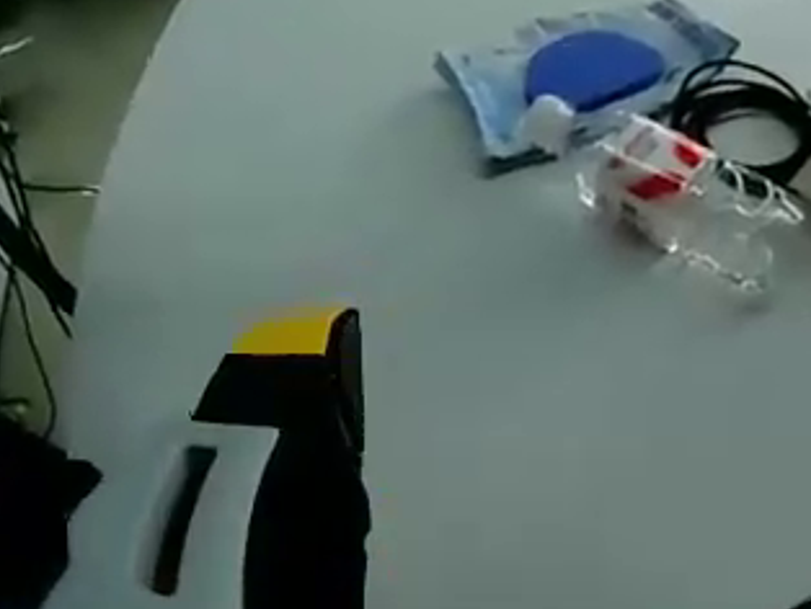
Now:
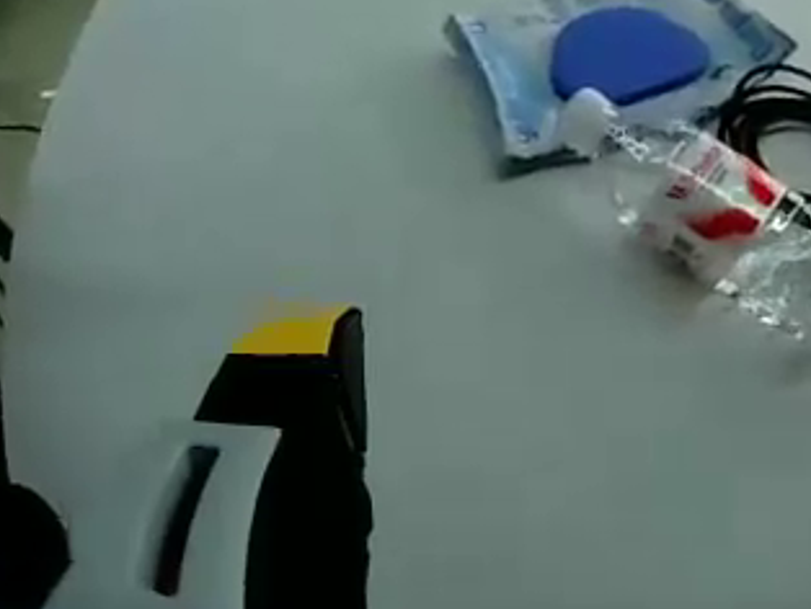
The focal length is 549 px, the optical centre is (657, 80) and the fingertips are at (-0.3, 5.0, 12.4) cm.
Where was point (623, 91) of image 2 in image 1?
[586, 98]
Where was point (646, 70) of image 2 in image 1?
[607, 80]
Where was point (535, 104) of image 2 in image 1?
[511, 115]
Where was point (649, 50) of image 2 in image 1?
[610, 63]
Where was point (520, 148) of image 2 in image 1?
[498, 150]
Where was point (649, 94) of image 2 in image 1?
[611, 99]
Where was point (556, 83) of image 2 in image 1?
[528, 98]
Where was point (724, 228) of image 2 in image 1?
[656, 189]
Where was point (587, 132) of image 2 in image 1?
[551, 132]
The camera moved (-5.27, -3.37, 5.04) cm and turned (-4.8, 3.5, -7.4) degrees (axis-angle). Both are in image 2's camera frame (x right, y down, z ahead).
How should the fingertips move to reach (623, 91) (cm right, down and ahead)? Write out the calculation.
In image 1: (586, 98)
Lens distortion: small
Without the rotation = (586, 98) rotated by (4.8, -3.5, 7.4) degrees = (553, 40)
Disparity in x = 553 - 623 = -70 px
Pixels from centre = 553 - 657 = -104 px
Depth = (focal length * move right - pixels from centre * move ahead) / disparity = (549 * (-5.27) - (-104) * 5.04) / (-70) = (-2893.23 - (-524.16)) / (-70) = -2369.07 / (-70) = 33.8 cm
Right of the camera = (x - centre x) * depth / focal length = (623 - 657) * 33.8 / 549 = -2.1 cm
Down from the camera = (y - centre y) * depth / focal length = (91 - 80) * 33.8 / 549 = 0.7 cm
Offset = (right, down, depth) - fingertips = (-2.1, 0.7, 33.8) - (-0.3, 5.0, 12.4) = (-1.8, -4.3, 21.4) cm
Would closing now pinch that exact spot? no
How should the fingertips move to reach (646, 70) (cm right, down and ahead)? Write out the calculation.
In image 1: (607, 80)
Lens distortion: small
Without the rotation = (607, 80) rotated by (4.8, -3.5, 7.4) degrees = (576, 25)
Disparity in x = 576 - 646 = -70 px
Pixels from centre = 576 - 657 = -81 px
Depth = (focal length * move right - pixels from centre * move ahead) / disparity = (549 * (-5.27) - (-81) * 5.04) / (-70) = (-2893.23 - (-408.24)) / (-70) = -2484.99 / (-70) = 35.5 cm
Right of the camera = (x - centre x) * depth / focal length = (646 - 657) * 35.5 / 549 = -0.7 cm
Down from the camera = (y - centre y) * depth / focal length = (70 - 80) * 35.5 / 549 = -0.6 cm
Offset = (right, down, depth) - fingertips = (-0.7, -0.6, 35.5) - (-0.3, 5.0, 12.4) = (-0.4, -5.6, 23.1) cm
Would closing now pinch that exact spot? no
